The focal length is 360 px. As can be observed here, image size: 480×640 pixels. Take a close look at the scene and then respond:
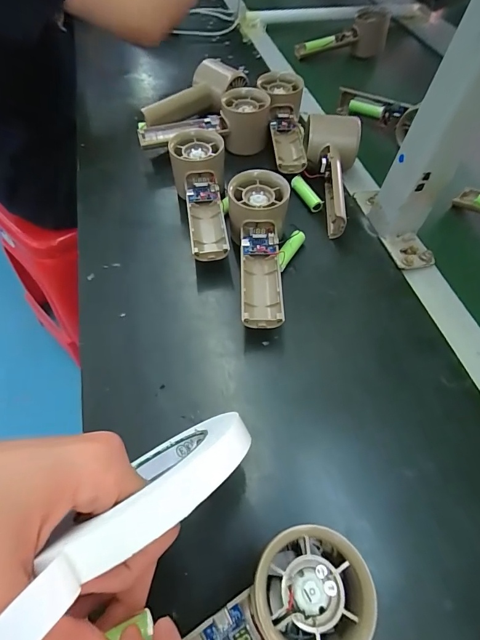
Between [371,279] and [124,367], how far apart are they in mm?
238

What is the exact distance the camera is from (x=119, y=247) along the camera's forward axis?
1.219 feet

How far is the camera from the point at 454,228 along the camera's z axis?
15.93 inches

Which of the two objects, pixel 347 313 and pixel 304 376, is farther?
pixel 347 313

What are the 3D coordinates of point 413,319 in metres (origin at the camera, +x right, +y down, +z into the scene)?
(0.155, 0.000, 0.322)

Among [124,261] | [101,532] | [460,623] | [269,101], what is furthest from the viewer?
[269,101]

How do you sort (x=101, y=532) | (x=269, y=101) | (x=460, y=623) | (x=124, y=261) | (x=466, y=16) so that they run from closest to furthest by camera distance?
(x=101, y=532) → (x=460, y=623) → (x=466, y=16) → (x=124, y=261) → (x=269, y=101)

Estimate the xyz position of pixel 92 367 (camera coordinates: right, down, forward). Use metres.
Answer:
(-0.120, 0.038, 0.296)

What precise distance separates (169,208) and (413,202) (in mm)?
249

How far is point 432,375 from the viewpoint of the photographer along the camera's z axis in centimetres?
29.6

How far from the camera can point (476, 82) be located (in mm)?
254

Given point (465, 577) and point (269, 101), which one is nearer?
point (465, 577)

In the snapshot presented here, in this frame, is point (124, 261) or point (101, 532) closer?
point (101, 532)

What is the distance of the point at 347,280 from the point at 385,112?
0.28 m

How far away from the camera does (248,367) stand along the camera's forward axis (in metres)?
0.30

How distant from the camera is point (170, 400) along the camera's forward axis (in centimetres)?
28.3

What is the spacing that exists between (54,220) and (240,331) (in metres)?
0.62

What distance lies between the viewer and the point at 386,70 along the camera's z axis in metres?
0.79

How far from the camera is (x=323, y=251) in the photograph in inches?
14.45

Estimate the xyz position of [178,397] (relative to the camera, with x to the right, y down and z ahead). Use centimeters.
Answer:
(-4.9, 6.1, 28.4)

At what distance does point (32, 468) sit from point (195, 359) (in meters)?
0.15

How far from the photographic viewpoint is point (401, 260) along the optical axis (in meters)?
0.35

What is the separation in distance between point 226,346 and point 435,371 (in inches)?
6.80
